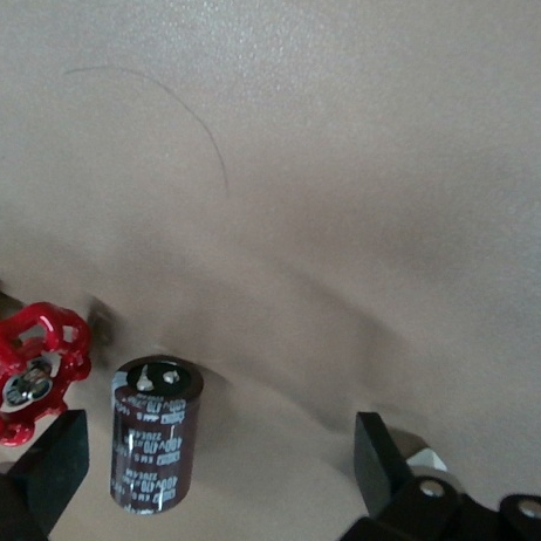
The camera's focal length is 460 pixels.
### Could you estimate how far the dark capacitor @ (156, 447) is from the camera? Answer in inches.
5.7 inches, roughly.

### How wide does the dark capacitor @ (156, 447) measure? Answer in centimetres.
Roughly 2.7 centimetres.

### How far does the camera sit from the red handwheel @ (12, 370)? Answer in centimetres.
The depth is 13.2 centimetres.

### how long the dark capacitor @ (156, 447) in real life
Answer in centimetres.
It measures roughly 5.3 centimetres.

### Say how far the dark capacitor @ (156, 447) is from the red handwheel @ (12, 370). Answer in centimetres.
Estimated: 5.0 centimetres.

